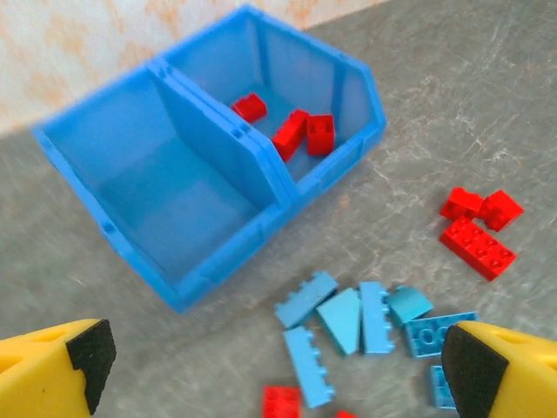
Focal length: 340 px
Question: To put a marker next to the red lego at 465,239 on the side farthest from the light blue brick at 339,313, should it go on the right or left of the red lego at 465,239 in the photo? Answer in JSON.
Answer: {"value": "right"}

Question: Photographed from the same distance, which would take up more pixels in the image, the red lego at 465,239 or the blue bin at 186,186? Answer in JSON.
Answer: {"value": "the blue bin"}

Question: If the image were mistakenly rotated a full 360 degrees, which side of centre would the blue bin at 186,186 land on, left or right? Answer in JSON.
Answer: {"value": "left"}

Question: A crop window is centered on the red lego at 465,239. To re-center it on the light blue brick at 339,313, which way should it slide, left or right? Answer in JSON.
Answer: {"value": "left"}

